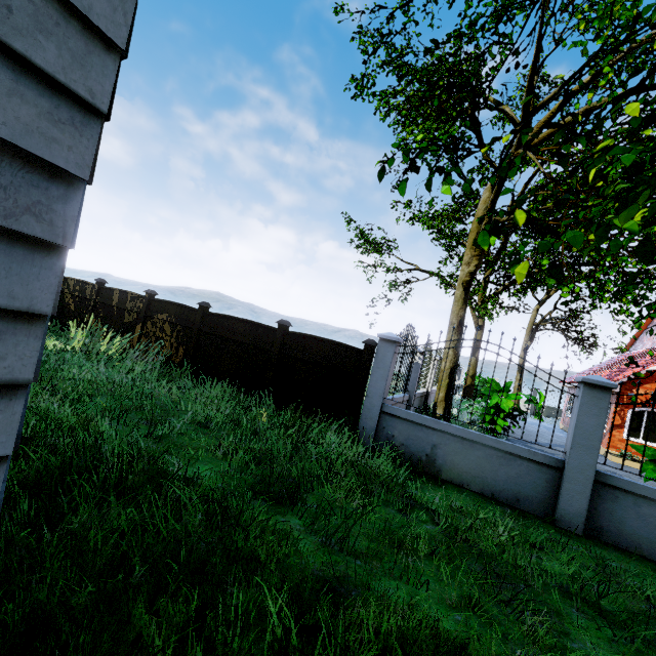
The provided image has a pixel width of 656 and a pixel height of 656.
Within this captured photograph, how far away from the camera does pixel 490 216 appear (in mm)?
9984

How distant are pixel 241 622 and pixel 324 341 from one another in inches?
212

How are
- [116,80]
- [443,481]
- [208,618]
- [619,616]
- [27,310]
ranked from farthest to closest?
[443,481]
[619,616]
[208,618]
[116,80]
[27,310]

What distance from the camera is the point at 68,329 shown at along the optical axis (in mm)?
11289

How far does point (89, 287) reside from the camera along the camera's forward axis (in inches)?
437

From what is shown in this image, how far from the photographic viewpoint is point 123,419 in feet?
16.1

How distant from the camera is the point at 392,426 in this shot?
6246 mm

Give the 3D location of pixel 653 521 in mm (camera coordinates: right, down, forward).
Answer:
(4535, 2692, 4570)

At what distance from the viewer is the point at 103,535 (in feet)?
7.98

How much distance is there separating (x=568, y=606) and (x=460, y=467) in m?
2.62

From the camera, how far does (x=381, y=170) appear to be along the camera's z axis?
1.59 meters

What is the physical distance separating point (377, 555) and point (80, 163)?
3582 millimetres

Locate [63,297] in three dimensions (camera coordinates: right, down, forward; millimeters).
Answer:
(-9460, -1080, 11711)

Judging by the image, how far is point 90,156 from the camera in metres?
1.18

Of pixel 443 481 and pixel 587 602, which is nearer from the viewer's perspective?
pixel 587 602

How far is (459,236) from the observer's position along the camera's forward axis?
2223 centimetres

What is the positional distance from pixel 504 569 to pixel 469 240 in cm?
1025

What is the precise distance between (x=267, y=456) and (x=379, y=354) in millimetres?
2938

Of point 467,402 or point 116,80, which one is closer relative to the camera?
point 116,80

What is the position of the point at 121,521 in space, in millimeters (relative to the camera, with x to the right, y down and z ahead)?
(-1564, 1463, 2484)

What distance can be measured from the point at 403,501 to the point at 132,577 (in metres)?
3.37

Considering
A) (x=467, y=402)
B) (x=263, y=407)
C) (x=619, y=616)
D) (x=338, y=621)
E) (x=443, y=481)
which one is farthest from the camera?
(x=467, y=402)

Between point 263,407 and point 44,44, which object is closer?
point 44,44
